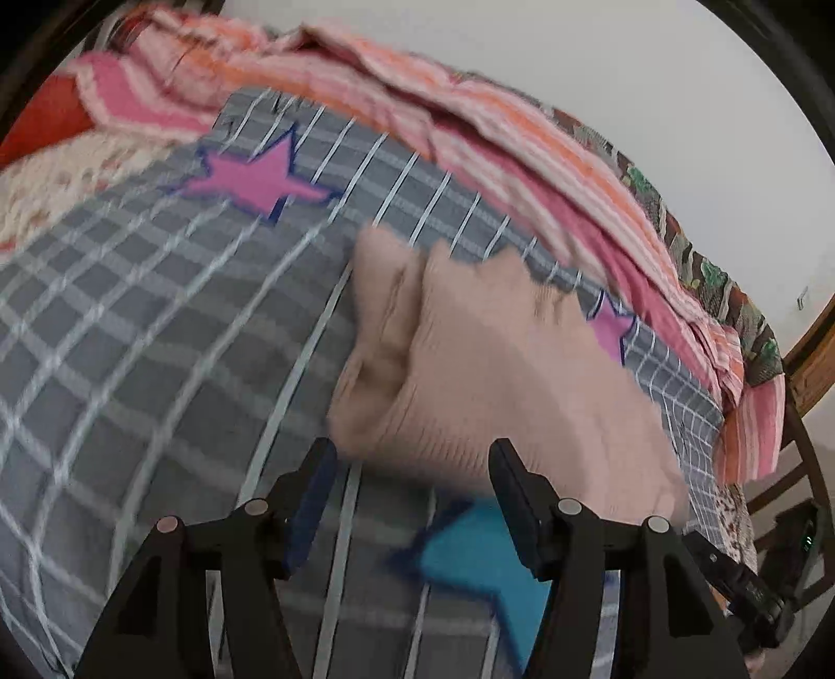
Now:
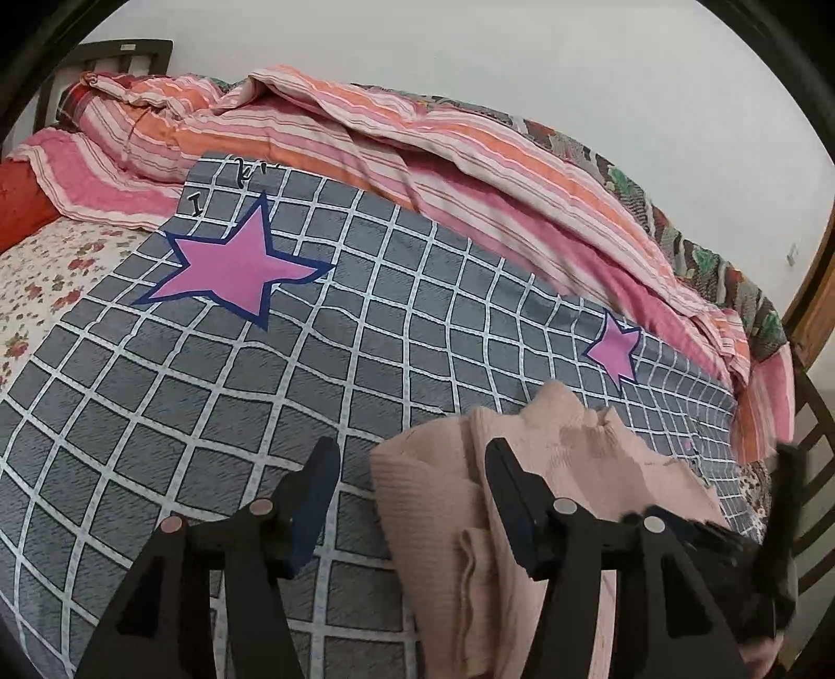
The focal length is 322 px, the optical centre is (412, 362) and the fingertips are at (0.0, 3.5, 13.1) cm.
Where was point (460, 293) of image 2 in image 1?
[460, 243]
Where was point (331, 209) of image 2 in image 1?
[353, 149]
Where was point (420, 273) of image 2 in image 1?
[425, 218]
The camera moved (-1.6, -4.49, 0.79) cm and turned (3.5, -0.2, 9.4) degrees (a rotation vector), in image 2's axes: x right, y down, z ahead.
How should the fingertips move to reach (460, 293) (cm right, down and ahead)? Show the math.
Same point in image 1: (460, 243)
Lens distortion: too large to triangulate
Estimated depth: about 33.0 cm
Right of the camera: about 5.0 cm
Down from the camera: about -7.2 cm
From the fingertips = (right, down, depth) - fingertips = (5.0, -7.2, 33.0) - (0.0, 3.5, 13.1) = (5.0, -10.7, 19.9) cm
Would closing now pinch that exact spot? no
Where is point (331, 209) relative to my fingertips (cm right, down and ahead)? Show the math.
Same point in image 1: (353, 149)
Lens distortion: too large to triangulate
Estimated depth: about 29.3 cm
Right of the camera: about -8.3 cm
Down from the camera: about -15.5 cm
From the fingertips = (right, down, depth) - fingertips = (-8.3, -15.5, 29.3) - (0.0, 3.5, 13.1) = (-8.3, -19.0, 16.2) cm
Would closing now pinch that exact spot? no
